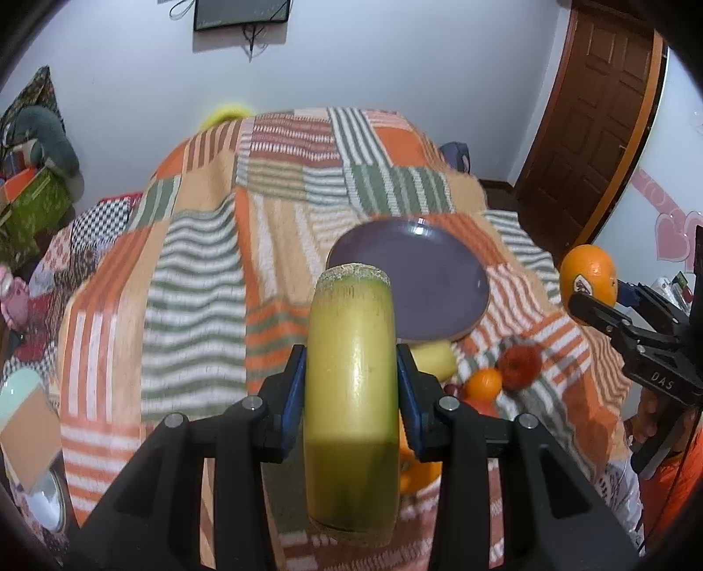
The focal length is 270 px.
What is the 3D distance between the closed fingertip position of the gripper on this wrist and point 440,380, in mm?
120

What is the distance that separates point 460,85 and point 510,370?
5.397ft

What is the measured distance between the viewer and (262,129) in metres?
0.453

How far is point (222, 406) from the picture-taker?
18.4 centimetres

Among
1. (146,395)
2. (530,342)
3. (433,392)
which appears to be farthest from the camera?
(530,342)

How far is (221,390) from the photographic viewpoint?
7.66 inches

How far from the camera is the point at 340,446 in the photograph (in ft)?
0.259

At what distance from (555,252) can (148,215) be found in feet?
6.972

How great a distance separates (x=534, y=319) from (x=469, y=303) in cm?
10.9

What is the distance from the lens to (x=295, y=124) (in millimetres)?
501

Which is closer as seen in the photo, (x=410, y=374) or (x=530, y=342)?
(x=410, y=374)

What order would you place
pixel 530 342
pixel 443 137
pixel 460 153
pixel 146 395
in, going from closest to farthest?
pixel 146 395, pixel 530 342, pixel 460 153, pixel 443 137

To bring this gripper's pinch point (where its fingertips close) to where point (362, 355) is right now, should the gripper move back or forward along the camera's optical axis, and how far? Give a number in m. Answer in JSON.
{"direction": "back", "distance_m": 0.036}

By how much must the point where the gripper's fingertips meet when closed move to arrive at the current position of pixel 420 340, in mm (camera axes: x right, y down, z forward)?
(65, 20, 118)

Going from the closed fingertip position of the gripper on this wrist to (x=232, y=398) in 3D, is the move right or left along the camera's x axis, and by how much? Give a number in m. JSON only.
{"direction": "left", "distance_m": 0.100}

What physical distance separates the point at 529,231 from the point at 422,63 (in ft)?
4.382

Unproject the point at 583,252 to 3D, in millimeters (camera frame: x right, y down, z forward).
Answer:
(172, -23, 146)

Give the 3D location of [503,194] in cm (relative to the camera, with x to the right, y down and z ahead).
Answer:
(125.9, -74.4, 191.8)

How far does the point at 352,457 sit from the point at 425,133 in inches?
66.22

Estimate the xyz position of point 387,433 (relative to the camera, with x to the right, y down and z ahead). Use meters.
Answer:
(0.012, 0.052, 0.083)

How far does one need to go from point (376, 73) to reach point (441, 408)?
4.730 feet

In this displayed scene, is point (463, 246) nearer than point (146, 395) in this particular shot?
No

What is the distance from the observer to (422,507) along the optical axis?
0.138m

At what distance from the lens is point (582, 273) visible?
0.138 metres

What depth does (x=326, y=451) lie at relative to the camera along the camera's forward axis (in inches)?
3.13

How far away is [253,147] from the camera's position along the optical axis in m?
0.416

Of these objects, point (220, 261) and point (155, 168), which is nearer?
point (220, 261)
